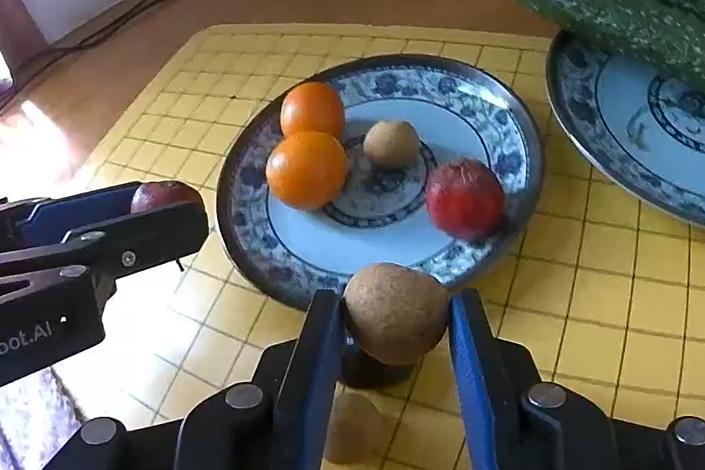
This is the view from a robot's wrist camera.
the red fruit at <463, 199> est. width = 3 centimeters
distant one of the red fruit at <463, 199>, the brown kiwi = the red fruit
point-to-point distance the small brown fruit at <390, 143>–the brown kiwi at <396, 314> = 11 centimeters
